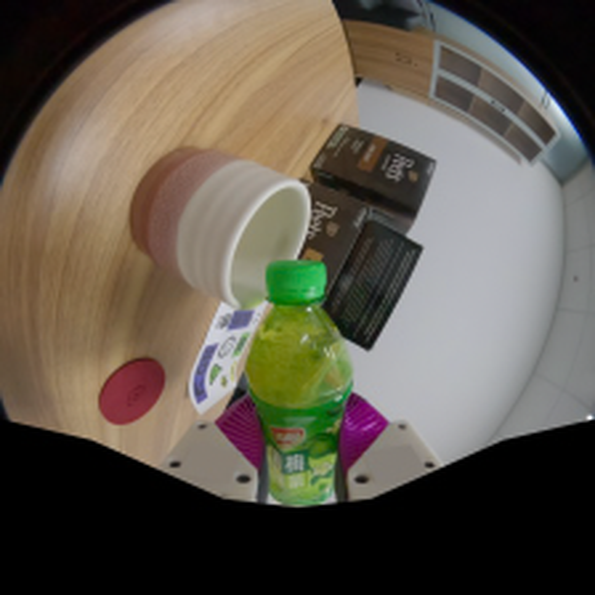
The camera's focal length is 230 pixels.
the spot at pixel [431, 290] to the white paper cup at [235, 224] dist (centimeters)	136
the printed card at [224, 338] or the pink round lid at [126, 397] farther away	printed card
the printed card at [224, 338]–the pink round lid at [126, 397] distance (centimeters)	16
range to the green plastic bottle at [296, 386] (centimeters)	9
